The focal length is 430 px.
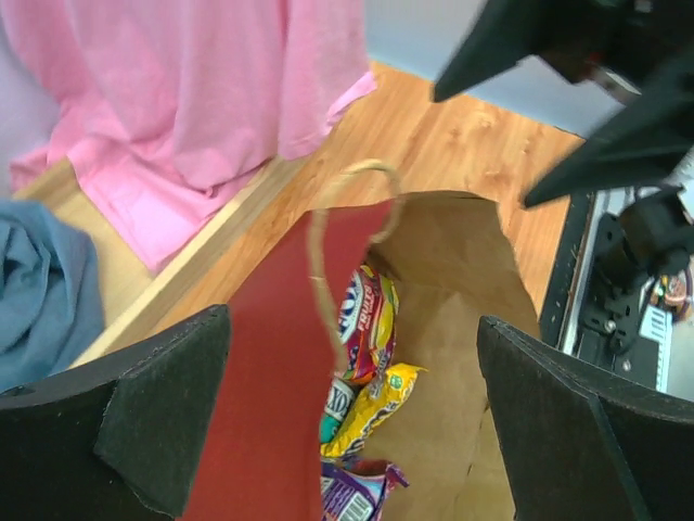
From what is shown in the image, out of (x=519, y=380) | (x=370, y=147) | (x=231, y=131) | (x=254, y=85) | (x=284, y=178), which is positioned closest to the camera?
(x=519, y=380)

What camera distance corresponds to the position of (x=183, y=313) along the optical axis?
513mm

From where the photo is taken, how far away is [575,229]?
24.65 inches

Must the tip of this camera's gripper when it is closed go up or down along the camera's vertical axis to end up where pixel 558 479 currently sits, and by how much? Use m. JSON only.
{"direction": "down", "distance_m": 0.026}

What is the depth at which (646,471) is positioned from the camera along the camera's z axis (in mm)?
62

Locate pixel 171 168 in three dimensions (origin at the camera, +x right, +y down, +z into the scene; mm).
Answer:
(-249, -131, 576)

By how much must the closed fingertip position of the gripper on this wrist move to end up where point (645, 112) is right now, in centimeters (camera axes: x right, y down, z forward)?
(12.7, -8.4, 3.2)

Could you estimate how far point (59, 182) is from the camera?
0.544 m

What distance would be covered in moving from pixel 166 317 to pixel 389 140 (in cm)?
42.2

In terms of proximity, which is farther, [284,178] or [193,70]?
[284,178]

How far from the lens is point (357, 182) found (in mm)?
631

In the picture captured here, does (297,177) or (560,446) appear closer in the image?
(560,446)

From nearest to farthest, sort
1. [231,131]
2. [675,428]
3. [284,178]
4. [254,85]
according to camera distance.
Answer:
[675,428] < [254,85] < [231,131] < [284,178]

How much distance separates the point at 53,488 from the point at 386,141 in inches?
26.02

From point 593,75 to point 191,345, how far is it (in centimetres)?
26.3

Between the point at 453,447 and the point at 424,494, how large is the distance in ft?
0.168

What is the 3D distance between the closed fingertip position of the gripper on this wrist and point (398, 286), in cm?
34.0

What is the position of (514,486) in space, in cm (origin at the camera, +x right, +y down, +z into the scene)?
(4.2, 5.9, 11.0)

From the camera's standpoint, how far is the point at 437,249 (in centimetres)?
37.1

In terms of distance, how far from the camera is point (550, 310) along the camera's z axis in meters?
0.561

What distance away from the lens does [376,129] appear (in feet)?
2.256

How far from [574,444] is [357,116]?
2.222ft

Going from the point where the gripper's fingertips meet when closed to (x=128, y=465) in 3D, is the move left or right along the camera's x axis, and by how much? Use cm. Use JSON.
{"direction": "left", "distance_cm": 4.4}

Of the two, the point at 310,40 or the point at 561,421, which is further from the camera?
the point at 310,40

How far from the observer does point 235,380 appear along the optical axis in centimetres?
27.2

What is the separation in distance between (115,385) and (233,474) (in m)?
0.199

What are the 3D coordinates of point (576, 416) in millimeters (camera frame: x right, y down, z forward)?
(43, 29, 81)
